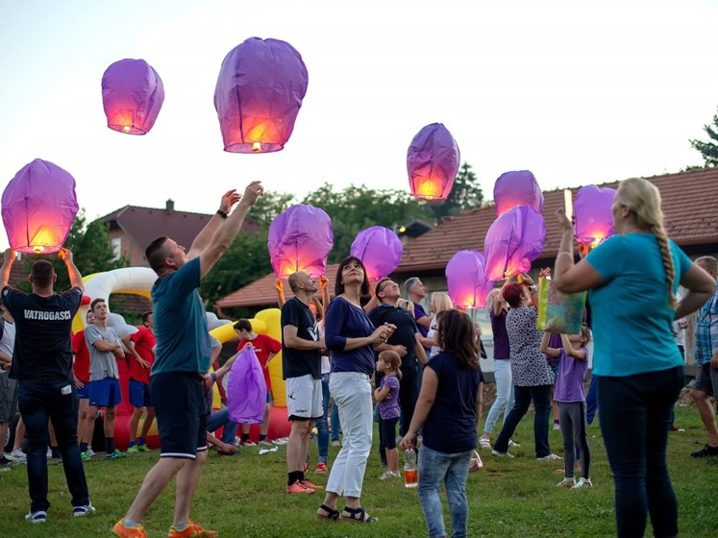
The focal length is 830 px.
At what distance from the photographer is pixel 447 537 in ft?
16.8

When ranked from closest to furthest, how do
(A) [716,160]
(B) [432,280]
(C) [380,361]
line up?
(C) [380,361], (B) [432,280], (A) [716,160]

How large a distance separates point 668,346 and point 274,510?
364 centimetres

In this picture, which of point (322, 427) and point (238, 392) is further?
point (238, 392)

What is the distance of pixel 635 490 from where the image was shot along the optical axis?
3717mm

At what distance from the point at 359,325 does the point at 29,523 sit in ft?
9.37

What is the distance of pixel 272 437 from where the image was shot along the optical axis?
1198 centimetres

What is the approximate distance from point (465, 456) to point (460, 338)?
0.70 meters

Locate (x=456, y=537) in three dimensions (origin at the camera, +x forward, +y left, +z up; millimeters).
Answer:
(4754, -558, -1544)

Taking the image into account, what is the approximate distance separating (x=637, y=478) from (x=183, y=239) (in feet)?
161

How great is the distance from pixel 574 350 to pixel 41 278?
14.7 ft

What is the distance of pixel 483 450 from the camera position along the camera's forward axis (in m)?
9.56

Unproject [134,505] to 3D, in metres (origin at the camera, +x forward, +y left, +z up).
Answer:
(4.86, 1.33, -1.40)

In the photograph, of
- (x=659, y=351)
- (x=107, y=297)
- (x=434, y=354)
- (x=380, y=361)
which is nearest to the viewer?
(x=659, y=351)

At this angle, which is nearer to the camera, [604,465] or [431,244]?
[604,465]

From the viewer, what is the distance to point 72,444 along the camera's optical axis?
633 cm

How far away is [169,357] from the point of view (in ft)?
16.9

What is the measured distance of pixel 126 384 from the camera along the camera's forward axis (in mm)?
11234

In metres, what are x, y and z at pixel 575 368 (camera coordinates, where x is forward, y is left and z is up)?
(7.30, -1.91, -0.88)

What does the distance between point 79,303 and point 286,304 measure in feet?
5.47

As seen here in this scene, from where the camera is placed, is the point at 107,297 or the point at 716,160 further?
the point at 716,160

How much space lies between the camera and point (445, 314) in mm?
5085

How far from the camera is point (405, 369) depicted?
8.00m
